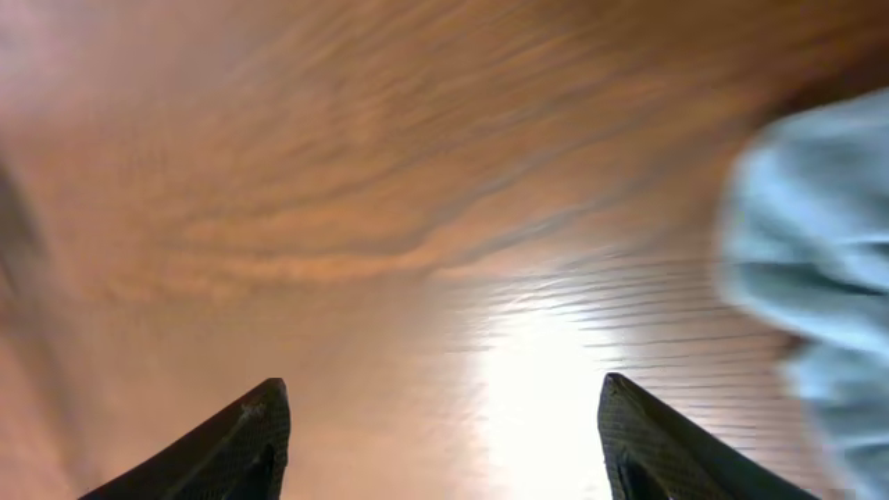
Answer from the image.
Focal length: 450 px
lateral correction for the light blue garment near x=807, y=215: right
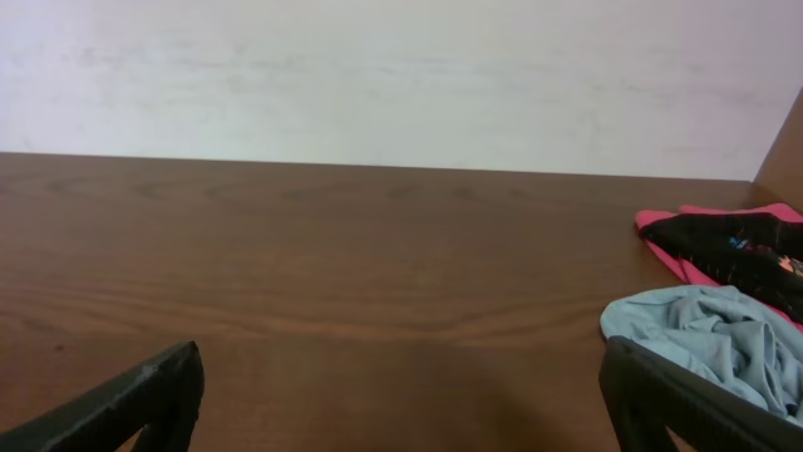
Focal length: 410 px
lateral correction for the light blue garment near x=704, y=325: right
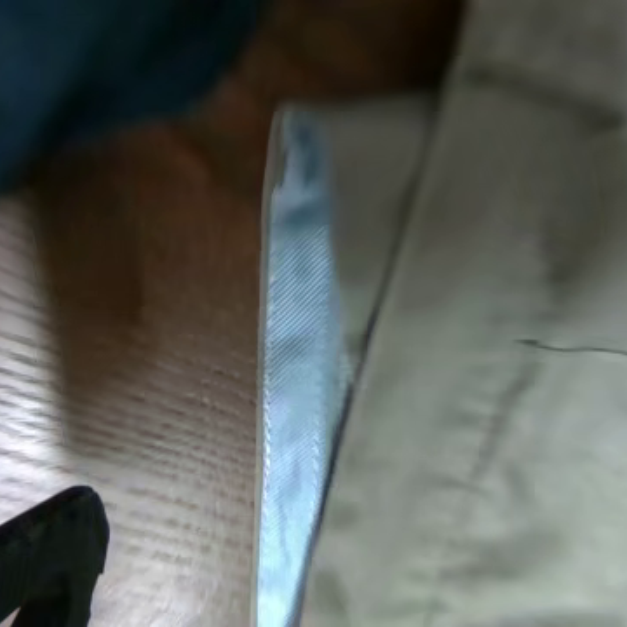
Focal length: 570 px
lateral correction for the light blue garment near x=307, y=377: left
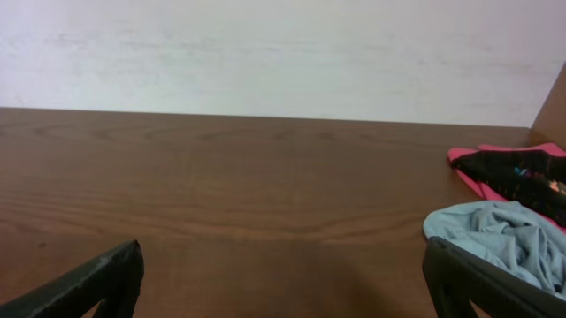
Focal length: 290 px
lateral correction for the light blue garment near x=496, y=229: right
